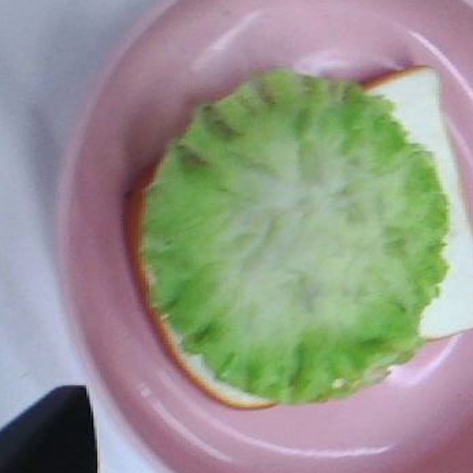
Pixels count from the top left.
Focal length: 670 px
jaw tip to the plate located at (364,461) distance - 166 millimetres.
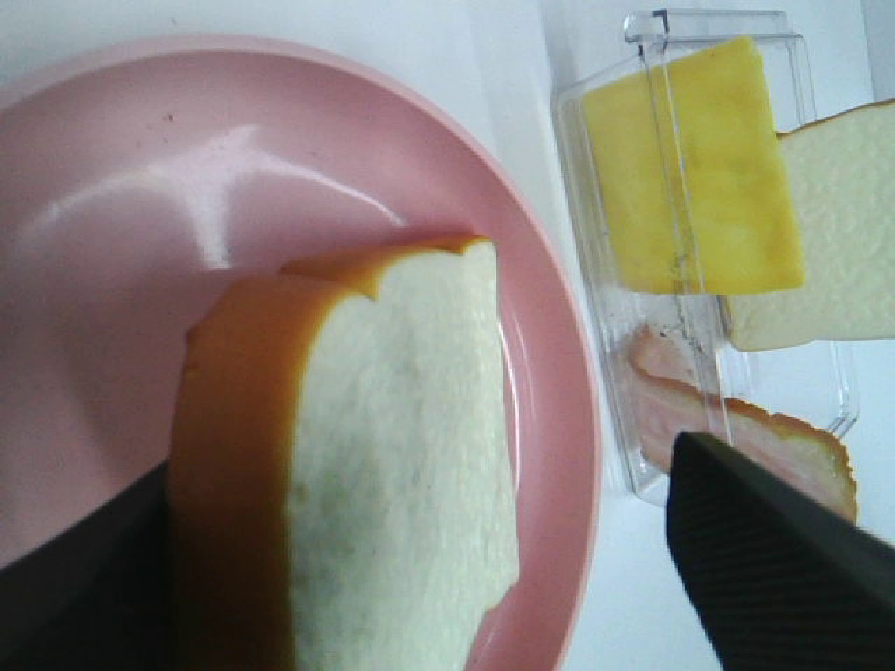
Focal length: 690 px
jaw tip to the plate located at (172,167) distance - 100 millimetres.
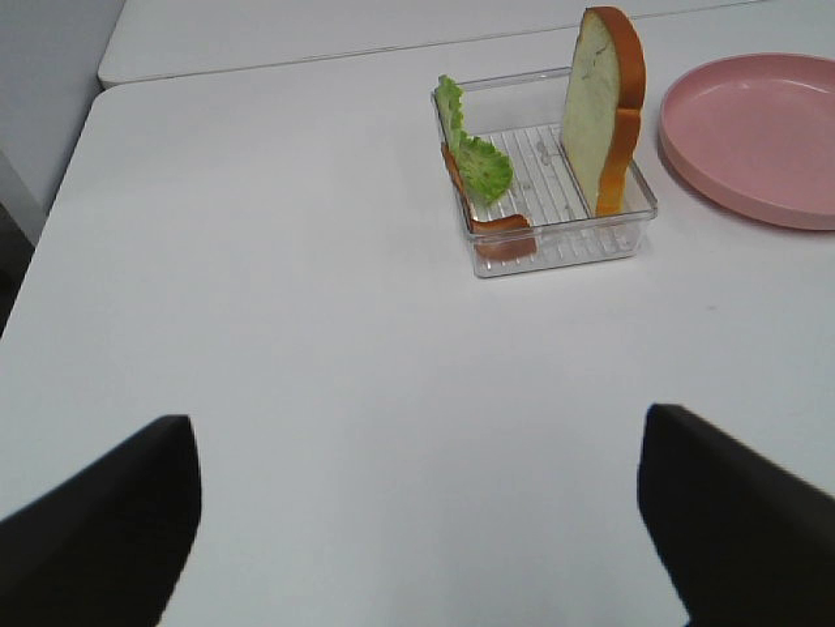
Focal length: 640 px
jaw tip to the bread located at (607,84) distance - 389 millimetres.
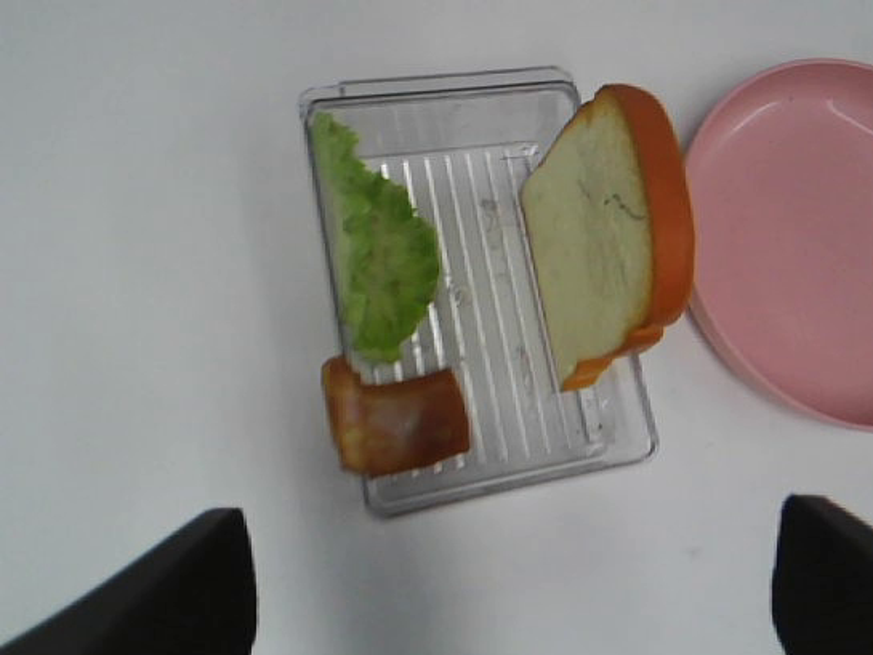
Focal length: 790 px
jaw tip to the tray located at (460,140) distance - 327 millimetres.
